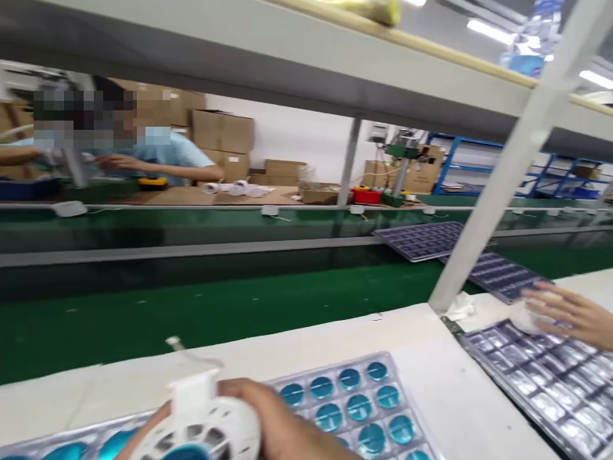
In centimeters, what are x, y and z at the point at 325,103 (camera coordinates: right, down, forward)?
(6.0, -54.6, 78.1)

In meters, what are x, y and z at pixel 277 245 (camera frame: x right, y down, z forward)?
(-0.067, 0.050, 0.678)

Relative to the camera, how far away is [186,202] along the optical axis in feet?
3.397

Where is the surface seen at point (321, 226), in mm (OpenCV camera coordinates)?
(72, -19, 1139)

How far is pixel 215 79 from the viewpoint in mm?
824

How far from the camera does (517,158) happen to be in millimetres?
252

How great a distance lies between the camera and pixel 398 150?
38.48 inches

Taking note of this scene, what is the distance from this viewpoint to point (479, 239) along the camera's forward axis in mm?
326

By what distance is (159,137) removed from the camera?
1304 millimetres

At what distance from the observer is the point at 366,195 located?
1035 millimetres

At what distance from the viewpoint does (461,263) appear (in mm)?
361

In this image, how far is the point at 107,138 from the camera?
113.8cm

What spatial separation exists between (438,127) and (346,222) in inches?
24.41
